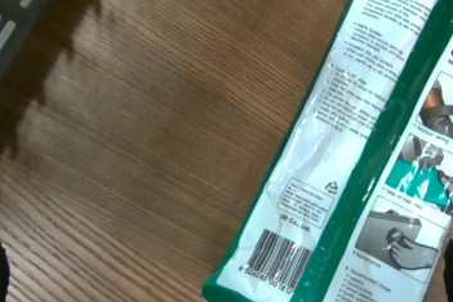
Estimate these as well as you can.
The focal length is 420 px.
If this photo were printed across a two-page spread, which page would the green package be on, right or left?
right
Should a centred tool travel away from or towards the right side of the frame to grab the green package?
towards
